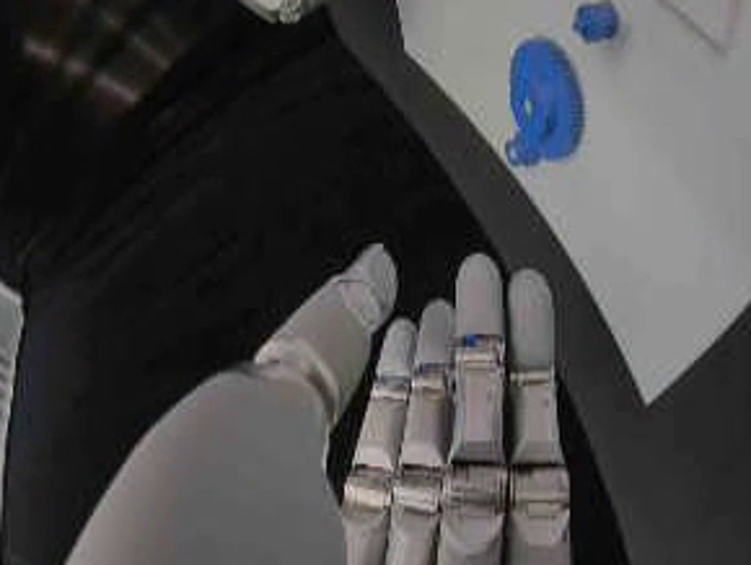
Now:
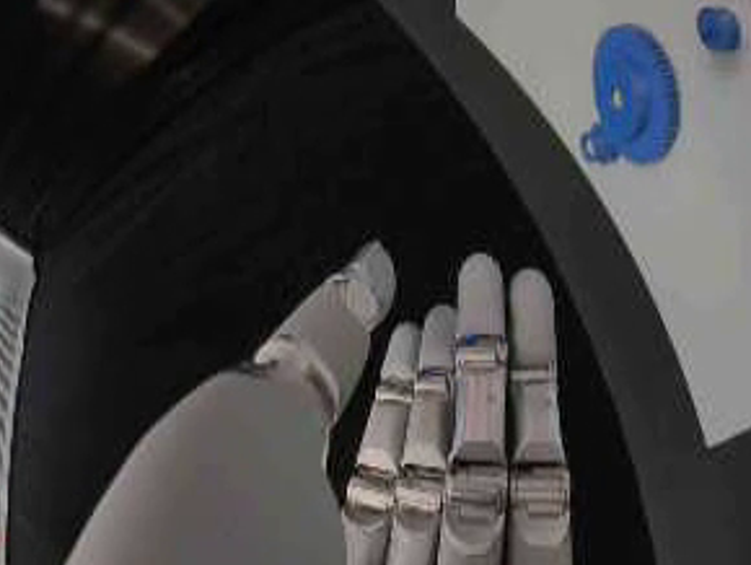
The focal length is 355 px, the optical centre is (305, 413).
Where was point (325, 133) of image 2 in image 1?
[297, 169]
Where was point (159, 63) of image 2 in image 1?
[142, 107]
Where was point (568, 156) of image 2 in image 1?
[501, 165]
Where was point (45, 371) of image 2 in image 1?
[35, 411]
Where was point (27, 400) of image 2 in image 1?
[18, 439]
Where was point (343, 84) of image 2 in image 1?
[314, 121]
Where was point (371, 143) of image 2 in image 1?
[341, 176]
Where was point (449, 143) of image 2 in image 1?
[414, 170]
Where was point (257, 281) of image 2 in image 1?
[237, 313]
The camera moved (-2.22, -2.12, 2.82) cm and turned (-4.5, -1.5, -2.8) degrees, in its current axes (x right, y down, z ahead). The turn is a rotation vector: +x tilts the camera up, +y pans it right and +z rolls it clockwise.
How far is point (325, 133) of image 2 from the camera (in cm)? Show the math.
Same point in image 1: (297, 169)
Lens distortion: too large to triangulate
Depth by eye ≈ 81.9 cm
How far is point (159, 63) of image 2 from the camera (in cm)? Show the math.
Same point in image 1: (142, 107)
Lens distortion: too large to triangulate
Depth by eye ≈ 102.1 cm
